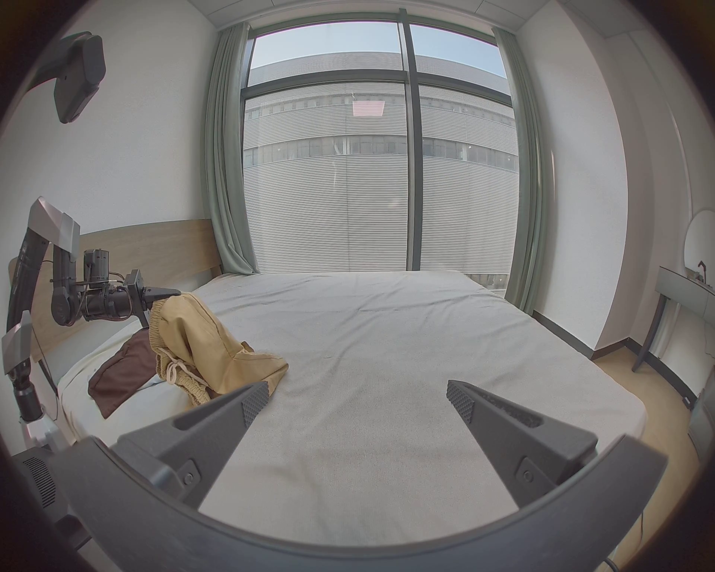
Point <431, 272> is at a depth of 1.40 m.
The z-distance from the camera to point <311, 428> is 0.32 m.
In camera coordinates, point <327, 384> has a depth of 0.43 m.
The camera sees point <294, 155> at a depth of 1.34 m.
